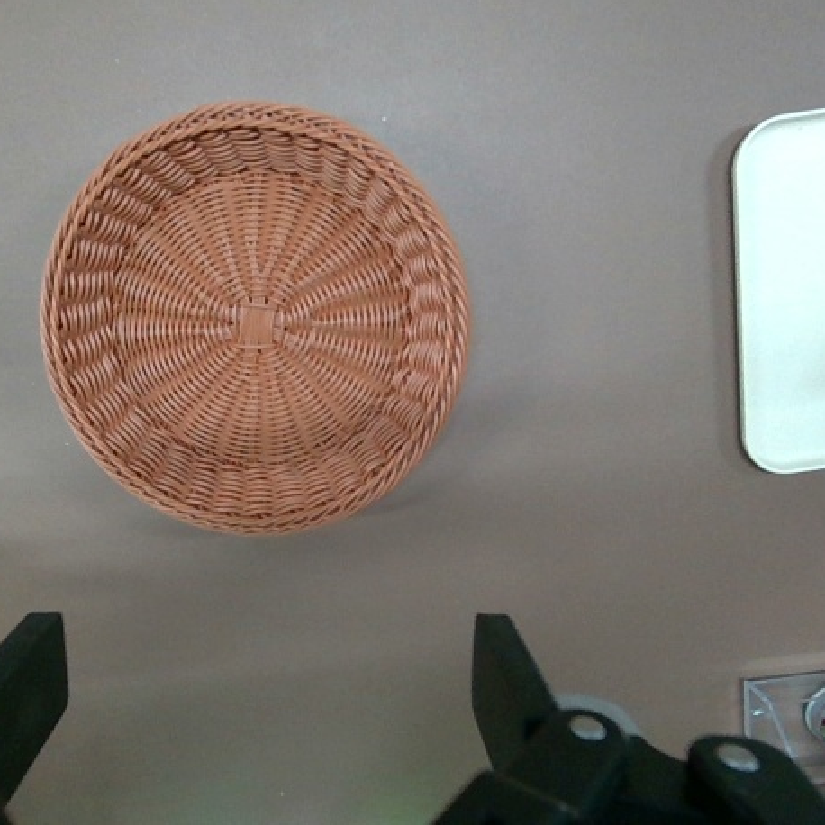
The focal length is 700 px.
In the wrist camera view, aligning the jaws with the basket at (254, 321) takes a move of four centimetres to the left and five centimetres up.
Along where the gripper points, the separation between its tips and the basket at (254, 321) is thirty-six centimetres.
